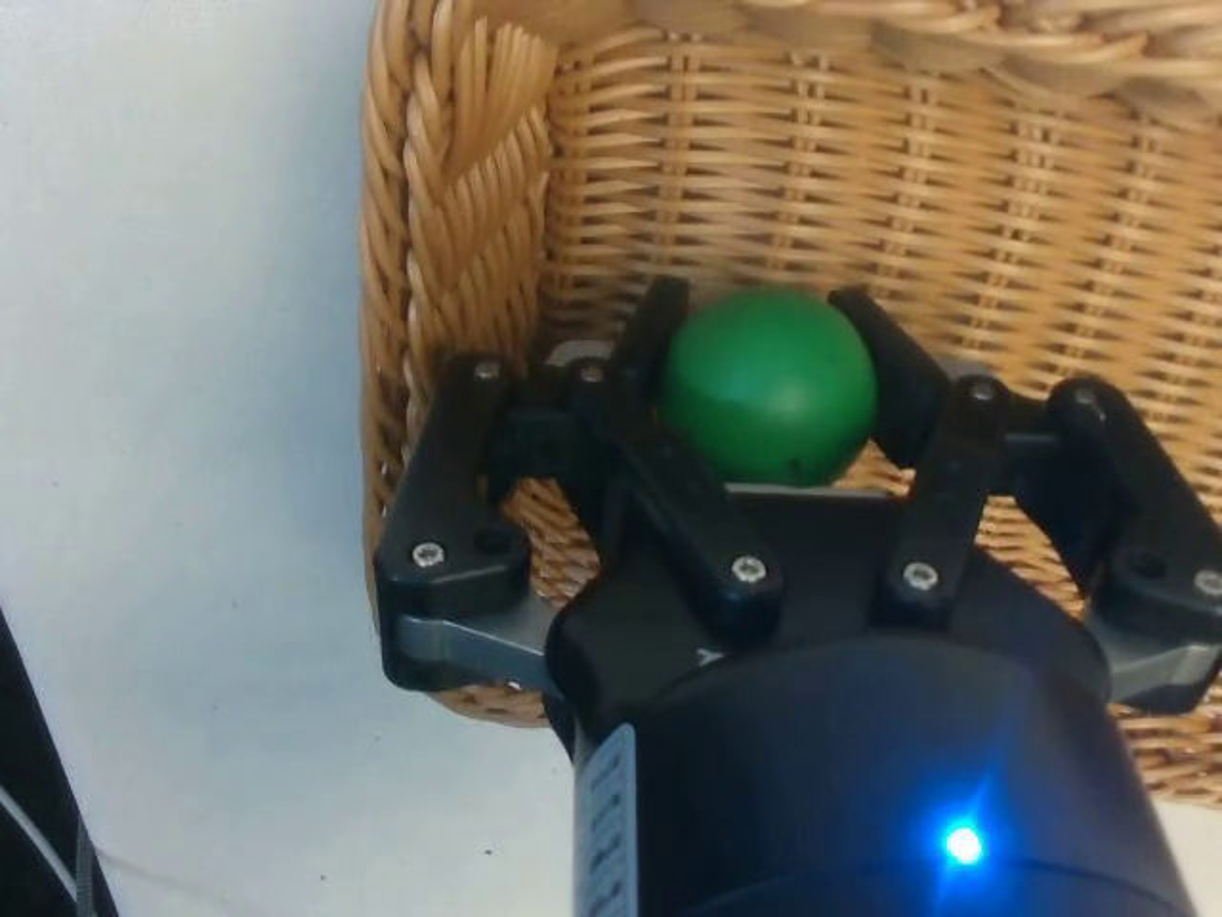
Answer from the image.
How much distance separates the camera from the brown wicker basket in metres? 0.255
